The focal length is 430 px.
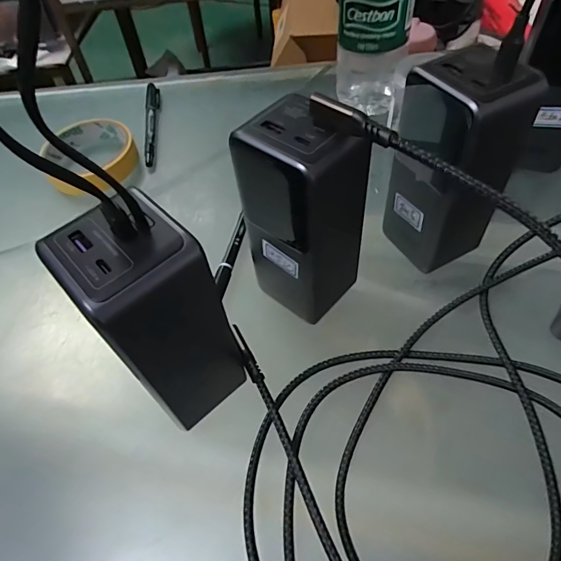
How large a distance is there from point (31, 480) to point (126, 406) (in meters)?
0.115

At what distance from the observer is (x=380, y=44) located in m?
0.362

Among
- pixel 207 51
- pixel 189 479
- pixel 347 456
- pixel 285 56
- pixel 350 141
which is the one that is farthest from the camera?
pixel 207 51

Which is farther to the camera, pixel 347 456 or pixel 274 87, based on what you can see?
pixel 274 87

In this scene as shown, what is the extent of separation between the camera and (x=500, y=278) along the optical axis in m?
0.274

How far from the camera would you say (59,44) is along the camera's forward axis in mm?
1079

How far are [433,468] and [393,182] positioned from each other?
0.800ft

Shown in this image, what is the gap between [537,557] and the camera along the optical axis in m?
0.313

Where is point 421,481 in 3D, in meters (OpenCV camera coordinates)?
(0.118, 0.168, 0.356)

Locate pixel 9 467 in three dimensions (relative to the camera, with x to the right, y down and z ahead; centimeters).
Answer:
(-27.0, 18.7, 42.5)

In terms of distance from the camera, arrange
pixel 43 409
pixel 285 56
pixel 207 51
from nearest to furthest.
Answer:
pixel 43 409
pixel 285 56
pixel 207 51

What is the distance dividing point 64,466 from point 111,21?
61.36 inches

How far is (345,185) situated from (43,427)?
0.397 metres

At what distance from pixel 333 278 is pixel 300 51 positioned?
2.164 ft

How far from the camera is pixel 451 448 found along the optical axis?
37.0 centimetres

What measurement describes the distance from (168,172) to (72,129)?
0.349ft

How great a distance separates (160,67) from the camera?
4.774 feet

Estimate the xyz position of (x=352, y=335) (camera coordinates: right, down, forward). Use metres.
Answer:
(0.067, 0.052, 0.400)

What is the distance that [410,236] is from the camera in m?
0.289

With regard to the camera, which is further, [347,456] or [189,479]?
[189,479]

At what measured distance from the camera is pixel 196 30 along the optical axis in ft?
6.052

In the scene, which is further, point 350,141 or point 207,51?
point 207,51

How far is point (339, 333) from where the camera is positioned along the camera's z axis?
0.397m
